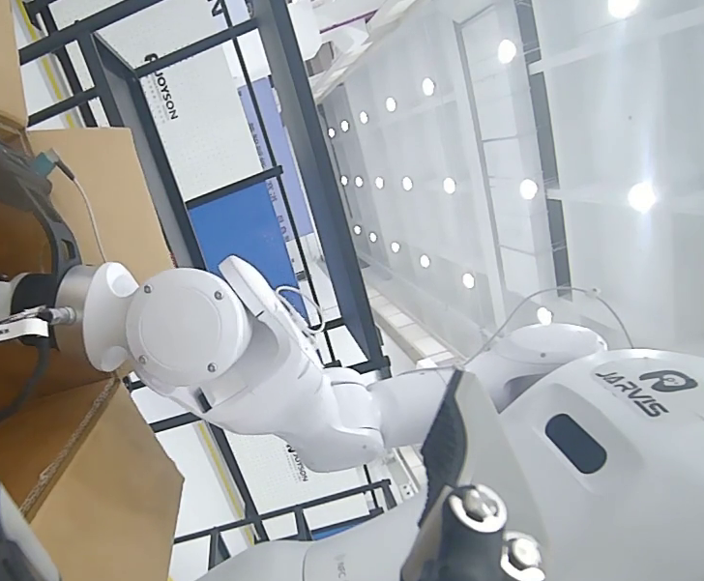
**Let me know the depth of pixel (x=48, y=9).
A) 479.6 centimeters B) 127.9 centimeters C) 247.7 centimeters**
C

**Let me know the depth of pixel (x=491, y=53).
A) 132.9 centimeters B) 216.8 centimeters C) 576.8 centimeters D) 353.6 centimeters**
C

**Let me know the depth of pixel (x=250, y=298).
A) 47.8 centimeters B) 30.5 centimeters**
B

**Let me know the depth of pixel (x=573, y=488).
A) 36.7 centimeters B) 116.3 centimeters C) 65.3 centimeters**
A

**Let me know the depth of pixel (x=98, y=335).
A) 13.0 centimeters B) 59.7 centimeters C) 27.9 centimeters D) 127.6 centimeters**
C

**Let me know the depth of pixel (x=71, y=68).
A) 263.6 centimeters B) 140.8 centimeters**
A

